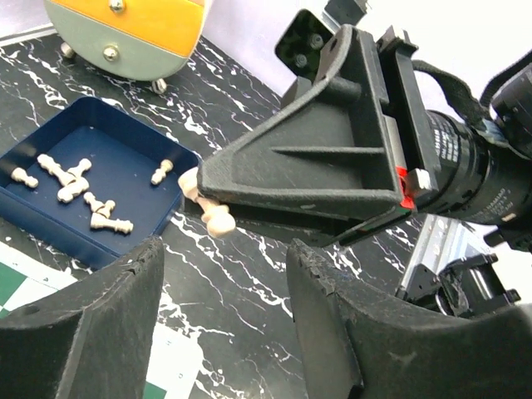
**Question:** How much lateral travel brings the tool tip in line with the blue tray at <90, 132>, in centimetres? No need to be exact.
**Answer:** Probably 20 cm to the left.

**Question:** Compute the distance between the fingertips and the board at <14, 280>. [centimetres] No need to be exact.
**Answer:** roughly 31 cm

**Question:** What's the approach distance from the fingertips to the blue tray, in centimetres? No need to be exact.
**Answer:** The blue tray: 32 cm.

